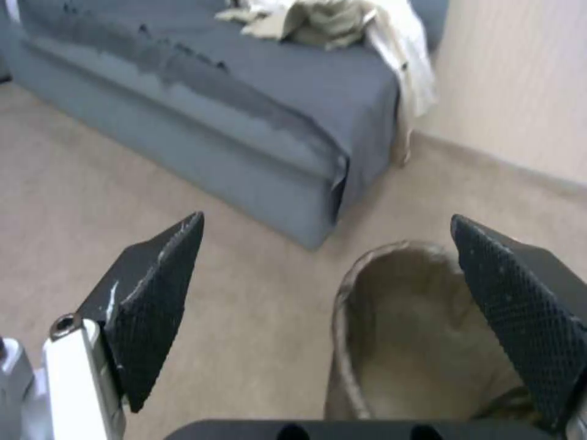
What depth would a depth sensor at the camera report for the surface at <399, 122>?
A) 92.0 cm B) 37.3 cm C) 144.4 cm D) 58.6 cm
A
What depth does the camera see the can seen at <403, 330> at?
A) 29.0 cm B) 45.4 cm C) 111.2 cm D) 71.1 cm
B
Does the surface at <257, 134> fall at a range of less than 40 cm from the camera?
A) No B) Yes
A
Is the gap between the camera and the surface at <494, 24> smaller than 62 cm?
A) Yes B) No
B
I'd like the distance from the camera to the surface at <63, 48>.
A) 42.9 cm B) 92.2 cm
B
Is the surface at <365, 162> nearer the camera than the surface at <557, 240> is?
A) Yes B) No
A
How far does the surface at <227, 266> lie from the point of view of this shot?
A) 33.0 cm B) 71.0 cm
B
